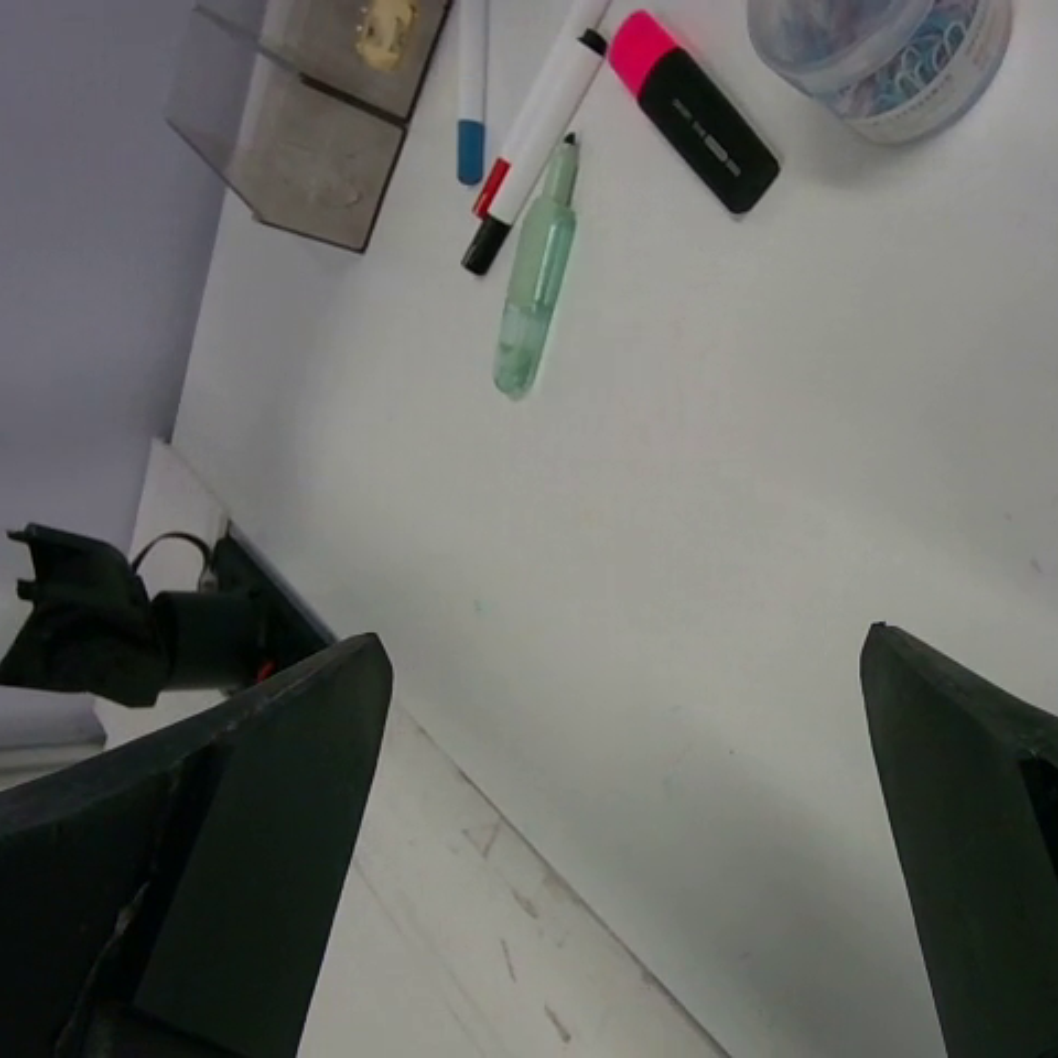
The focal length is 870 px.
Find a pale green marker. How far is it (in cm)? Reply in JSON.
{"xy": [549, 225], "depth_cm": 38.0}
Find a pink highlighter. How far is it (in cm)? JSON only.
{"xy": [666, 82], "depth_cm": 33.0}
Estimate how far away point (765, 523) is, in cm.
30.3
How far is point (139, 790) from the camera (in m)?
0.08
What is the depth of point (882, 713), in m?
0.14
